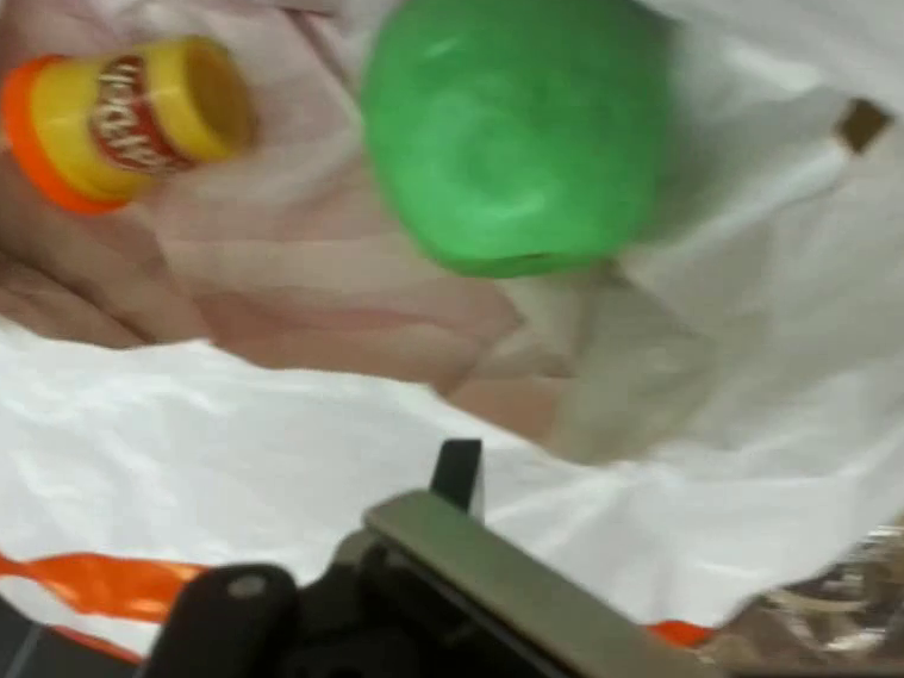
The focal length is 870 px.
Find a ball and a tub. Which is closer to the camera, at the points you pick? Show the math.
Ball: pixel (516, 118), depth ~ 19.3 cm
Tub: pixel (130, 125), depth ~ 25.5 cm
Compare the depths: 19.3 < 25.5
Closer to the camera: ball
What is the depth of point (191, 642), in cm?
9.3
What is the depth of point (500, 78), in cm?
19.2
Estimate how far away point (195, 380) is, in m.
0.202
